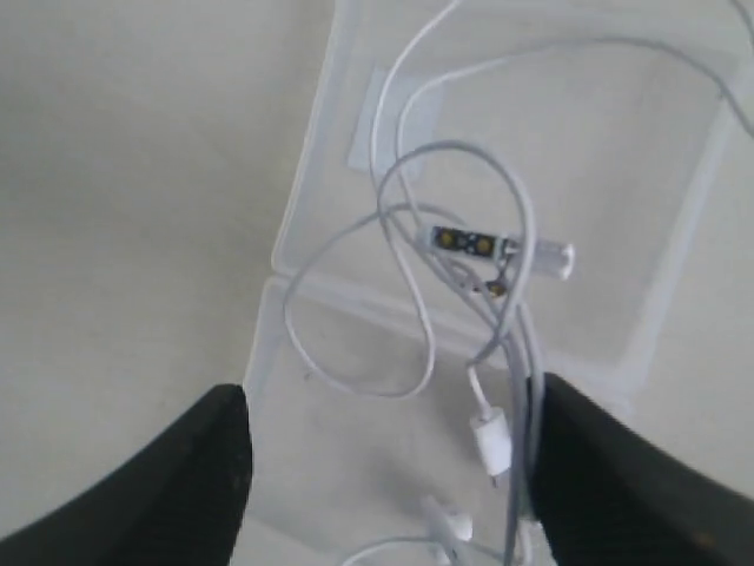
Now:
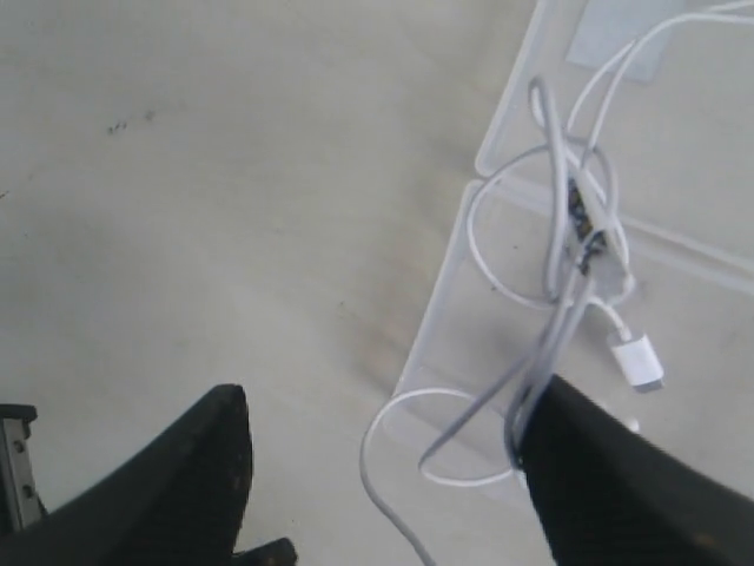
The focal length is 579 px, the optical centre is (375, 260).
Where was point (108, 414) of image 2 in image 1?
out of view
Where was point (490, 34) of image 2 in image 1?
[281, 137]
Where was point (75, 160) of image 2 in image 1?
out of view
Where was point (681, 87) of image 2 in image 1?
[444, 185]
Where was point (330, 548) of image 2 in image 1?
out of view
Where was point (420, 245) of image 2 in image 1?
[235, 340]
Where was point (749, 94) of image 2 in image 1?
[499, 190]
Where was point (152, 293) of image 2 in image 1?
out of view
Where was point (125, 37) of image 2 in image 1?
out of view
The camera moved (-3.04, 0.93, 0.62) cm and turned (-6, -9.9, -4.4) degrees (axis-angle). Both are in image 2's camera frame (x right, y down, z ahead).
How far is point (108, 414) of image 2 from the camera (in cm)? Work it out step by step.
Match in image 1: out of view, so can't triangulate
Depth by eye ≈ 31.9 cm
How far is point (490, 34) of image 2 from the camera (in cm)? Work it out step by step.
Match in image 1: (281, 137)
Lens distortion: small
Without the rotation = (281, 137) rotated by (6, 9.9, 4.4) degrees = (393, 71)
Parallax in x = 393 - 490 = -97 px
Pixels from centre = 393 - 375 = 18 px
Depth = (focal length × move right - pixels from centre × move ahead) / parallax = (579 × (-3.04) - 18 × 0.62) / (-97) = (-1760.16 - 11.16) / (-97) = -1771.32 / (-97) = 18.3 cm
